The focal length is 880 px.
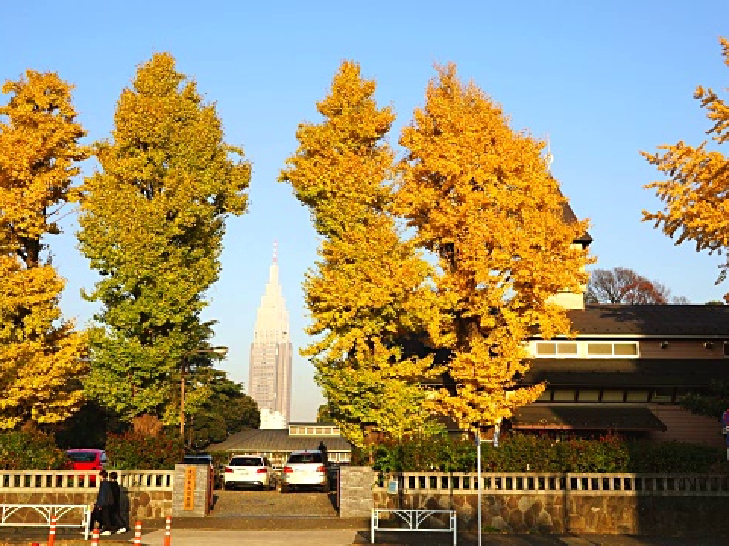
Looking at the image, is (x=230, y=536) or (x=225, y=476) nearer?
(x=230, y=536)

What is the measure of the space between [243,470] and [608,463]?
17099 millimetres

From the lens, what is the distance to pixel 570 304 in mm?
45823

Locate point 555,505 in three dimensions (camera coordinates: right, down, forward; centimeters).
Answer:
(556, 680, 2538)

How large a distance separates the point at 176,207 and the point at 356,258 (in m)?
6.54

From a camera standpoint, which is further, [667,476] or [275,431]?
[275,431]

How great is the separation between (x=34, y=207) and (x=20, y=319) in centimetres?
401

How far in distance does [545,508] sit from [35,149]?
21.5 m

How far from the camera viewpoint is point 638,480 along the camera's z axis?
25.3 meters

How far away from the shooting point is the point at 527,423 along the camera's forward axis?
34.9m

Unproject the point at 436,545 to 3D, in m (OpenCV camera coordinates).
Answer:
(1.81, 6.82, 21.87)

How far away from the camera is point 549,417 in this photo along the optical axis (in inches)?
1403

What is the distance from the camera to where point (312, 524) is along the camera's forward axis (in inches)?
1011

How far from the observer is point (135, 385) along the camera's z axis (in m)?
29.6

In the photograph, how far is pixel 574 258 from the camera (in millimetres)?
30755

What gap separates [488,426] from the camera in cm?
3064

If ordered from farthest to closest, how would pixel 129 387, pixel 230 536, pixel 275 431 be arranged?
pixel 275 431 → pixel 129 387 → pixel 230 536

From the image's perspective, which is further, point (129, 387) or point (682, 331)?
point (682, 331)

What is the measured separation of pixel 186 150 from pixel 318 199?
514 cm

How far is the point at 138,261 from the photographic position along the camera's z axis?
30020 mm

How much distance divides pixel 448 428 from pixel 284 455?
86.5ft

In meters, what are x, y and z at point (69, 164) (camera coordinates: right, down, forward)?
(-10.84, -3.99, 32.56)

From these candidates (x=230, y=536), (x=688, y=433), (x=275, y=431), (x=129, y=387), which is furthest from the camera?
(x=275, y=431)
